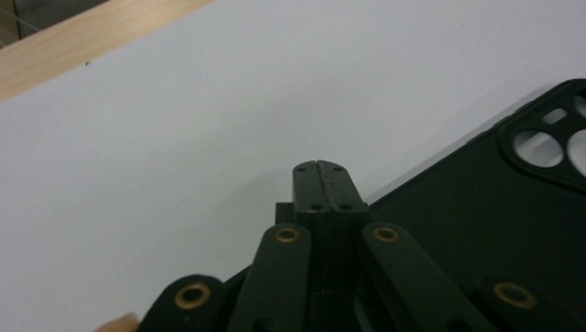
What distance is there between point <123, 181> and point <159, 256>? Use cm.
Approximately 4.5 cm.
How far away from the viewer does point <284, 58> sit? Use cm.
Approximately 18.1 cm.
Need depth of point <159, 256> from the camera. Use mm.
Approximately 130 mm.
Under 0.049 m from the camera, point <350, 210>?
No.
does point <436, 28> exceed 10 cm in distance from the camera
Yes.
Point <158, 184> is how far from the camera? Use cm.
Approximately 14.7 cm.
